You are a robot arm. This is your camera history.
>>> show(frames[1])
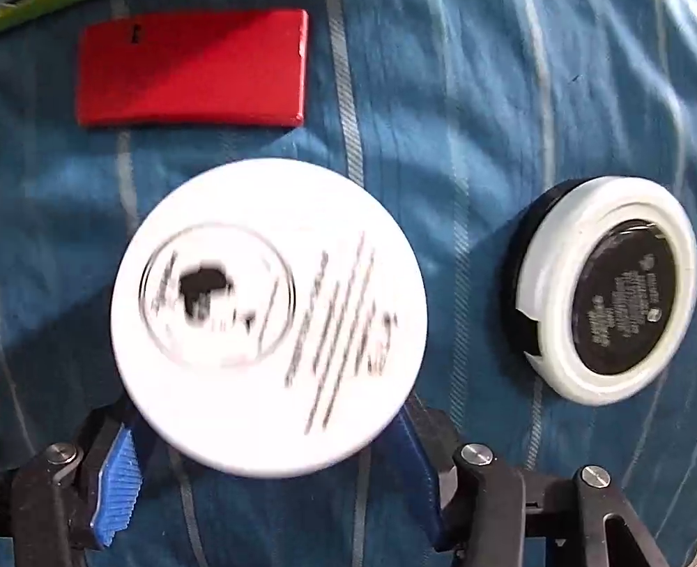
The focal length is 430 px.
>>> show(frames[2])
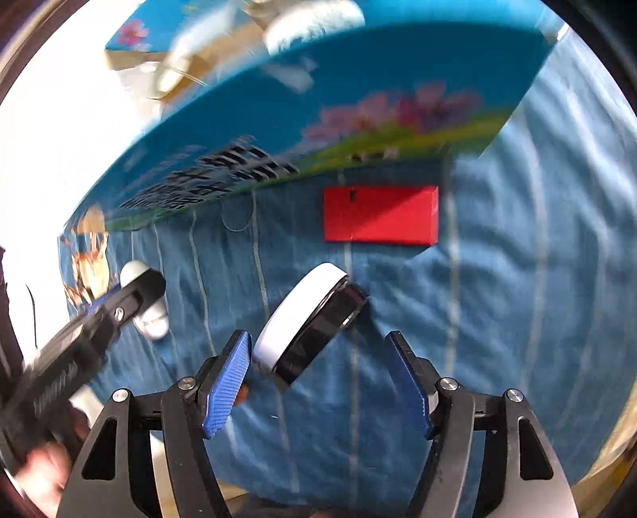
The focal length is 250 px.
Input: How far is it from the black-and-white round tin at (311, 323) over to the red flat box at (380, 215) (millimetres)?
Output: 89 millimeters
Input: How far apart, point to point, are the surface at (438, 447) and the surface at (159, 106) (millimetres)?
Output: 377 millimeters
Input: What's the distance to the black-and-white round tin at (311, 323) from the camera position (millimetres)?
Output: 110 millimeters
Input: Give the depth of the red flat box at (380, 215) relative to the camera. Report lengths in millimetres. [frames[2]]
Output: 157 millimeters
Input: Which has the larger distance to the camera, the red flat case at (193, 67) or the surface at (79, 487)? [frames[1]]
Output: the red flat case at (193, 67)
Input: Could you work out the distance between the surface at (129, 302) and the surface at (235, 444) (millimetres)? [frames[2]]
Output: 272 millimeters
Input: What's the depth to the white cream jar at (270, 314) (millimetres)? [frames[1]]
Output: 77 millimeters
